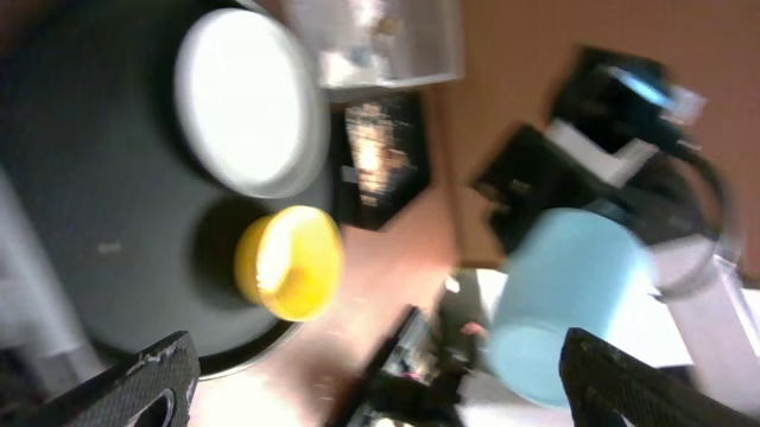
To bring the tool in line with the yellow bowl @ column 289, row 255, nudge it left.
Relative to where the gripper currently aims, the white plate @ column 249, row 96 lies fourteen centimetres left and one centimetre up.
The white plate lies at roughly forty centimetres from the camera.
